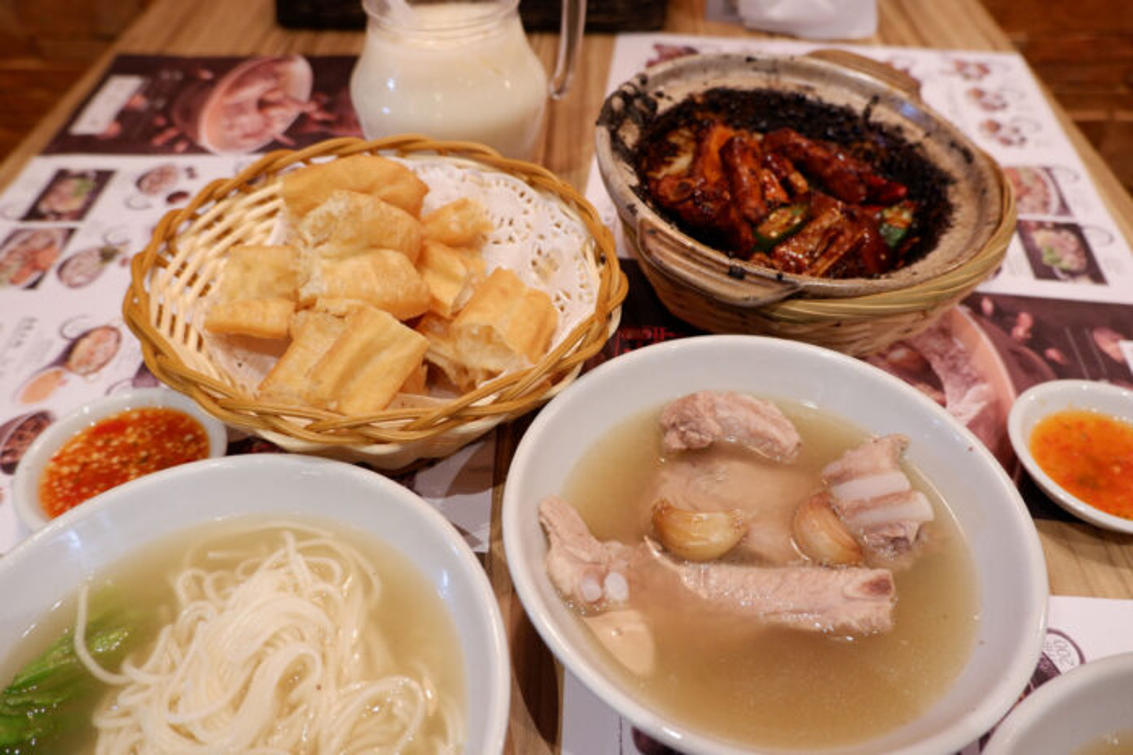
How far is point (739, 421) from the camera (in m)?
0.32
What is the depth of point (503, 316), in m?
0.31
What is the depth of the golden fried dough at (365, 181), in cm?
34.6
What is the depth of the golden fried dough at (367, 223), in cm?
32.7
